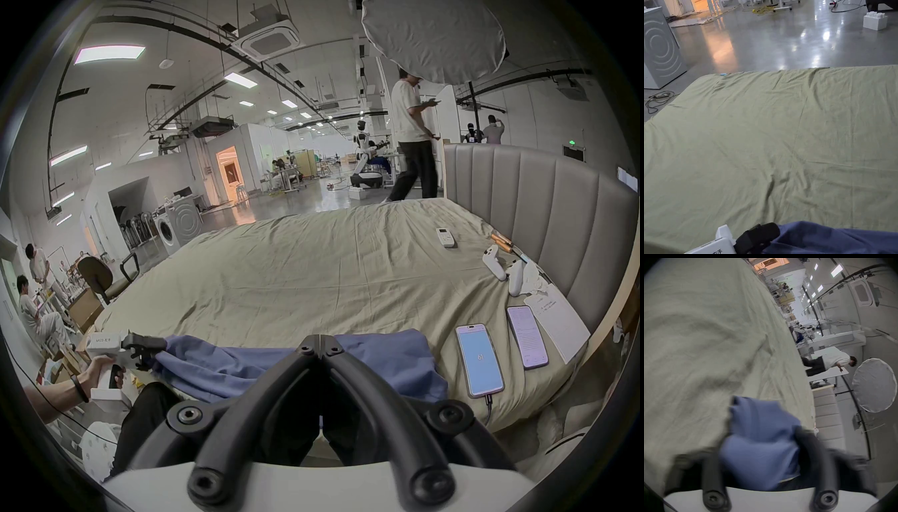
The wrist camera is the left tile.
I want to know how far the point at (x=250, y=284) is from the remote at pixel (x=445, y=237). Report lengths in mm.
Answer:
694mm.
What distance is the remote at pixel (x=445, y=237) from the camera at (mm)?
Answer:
579mm.
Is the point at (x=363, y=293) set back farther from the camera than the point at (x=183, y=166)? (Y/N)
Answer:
N.
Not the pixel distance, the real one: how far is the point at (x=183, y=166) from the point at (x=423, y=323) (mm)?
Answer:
8858mm.
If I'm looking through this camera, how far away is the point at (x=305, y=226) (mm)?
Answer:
970mm.
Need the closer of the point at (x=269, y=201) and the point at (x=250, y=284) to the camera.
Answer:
The point at (x=250, y=284).
